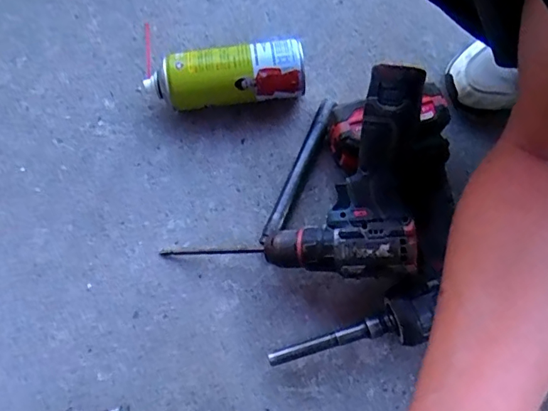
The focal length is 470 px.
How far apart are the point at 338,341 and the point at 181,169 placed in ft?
0.84

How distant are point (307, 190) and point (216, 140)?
0.12 m

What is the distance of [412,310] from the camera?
17.74 inches

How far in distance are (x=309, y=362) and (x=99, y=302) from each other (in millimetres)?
234

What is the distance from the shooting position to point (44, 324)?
19.86 inches

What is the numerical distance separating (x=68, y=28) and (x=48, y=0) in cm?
4.9

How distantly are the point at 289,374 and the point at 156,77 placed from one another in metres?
0.35

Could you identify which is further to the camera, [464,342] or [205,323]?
[205,323]

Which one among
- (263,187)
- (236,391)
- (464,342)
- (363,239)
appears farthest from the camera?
(263,187)

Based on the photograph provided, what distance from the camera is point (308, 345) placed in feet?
1.54

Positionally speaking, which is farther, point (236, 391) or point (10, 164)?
point (10, 164)

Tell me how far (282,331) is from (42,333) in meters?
0.26

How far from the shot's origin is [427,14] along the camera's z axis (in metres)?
0.57

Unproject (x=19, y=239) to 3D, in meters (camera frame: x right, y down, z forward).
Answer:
(-0.282, 0.038, 0.519)

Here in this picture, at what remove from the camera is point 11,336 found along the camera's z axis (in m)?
0.50

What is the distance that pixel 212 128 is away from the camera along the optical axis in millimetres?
551

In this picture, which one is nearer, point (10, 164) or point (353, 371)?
point (353, 371)

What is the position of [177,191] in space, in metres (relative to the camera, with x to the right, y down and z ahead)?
(-0.110, -0.016, 0.539)

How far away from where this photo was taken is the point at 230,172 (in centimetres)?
54.1

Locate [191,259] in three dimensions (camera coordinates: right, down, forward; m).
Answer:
(-0.092, 0.060, 0.521)

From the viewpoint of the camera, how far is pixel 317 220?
0.53 meters

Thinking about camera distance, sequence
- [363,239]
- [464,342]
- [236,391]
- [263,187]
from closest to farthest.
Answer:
1. [464,342]
2. [363,239]
3. [236,391]
4. [263,187]

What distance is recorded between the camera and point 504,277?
27.0cm
